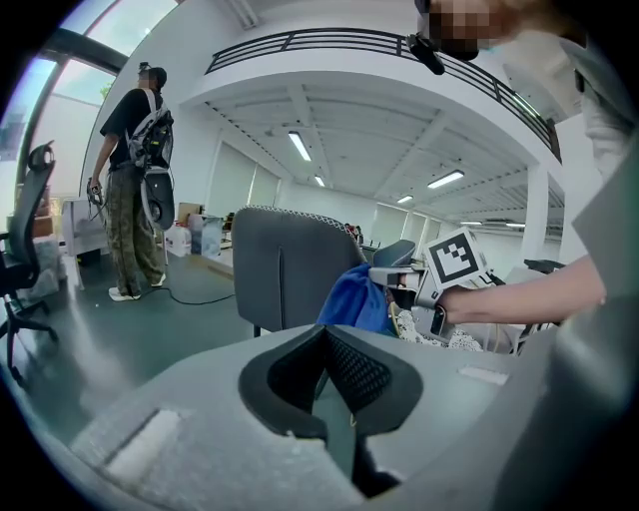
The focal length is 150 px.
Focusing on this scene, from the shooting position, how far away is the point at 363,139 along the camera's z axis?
7.920 ft

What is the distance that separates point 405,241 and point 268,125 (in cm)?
338.3

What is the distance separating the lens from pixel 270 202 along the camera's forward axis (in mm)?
5457

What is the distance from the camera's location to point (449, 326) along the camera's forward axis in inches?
7.21

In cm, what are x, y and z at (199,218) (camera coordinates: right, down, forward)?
(-222.4, -64.9, 225.0)

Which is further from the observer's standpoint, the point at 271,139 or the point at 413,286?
the point at 271,139

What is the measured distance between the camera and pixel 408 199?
4.280 meters

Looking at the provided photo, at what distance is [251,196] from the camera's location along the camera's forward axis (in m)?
4.299

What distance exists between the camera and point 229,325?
0.893 metres

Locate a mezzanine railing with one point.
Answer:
(329, 40)

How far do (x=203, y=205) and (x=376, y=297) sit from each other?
363.6 centimetres

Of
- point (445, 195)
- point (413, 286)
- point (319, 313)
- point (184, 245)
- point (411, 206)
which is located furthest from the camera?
point (411, 206)

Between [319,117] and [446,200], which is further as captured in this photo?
[446,200]

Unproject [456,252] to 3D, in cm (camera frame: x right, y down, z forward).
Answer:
(17.1, -0.2, 15.5)

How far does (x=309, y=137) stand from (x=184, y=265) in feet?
10.759

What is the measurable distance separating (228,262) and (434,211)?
6629 mm

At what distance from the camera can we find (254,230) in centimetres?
31.8

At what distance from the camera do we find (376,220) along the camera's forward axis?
5091 mm
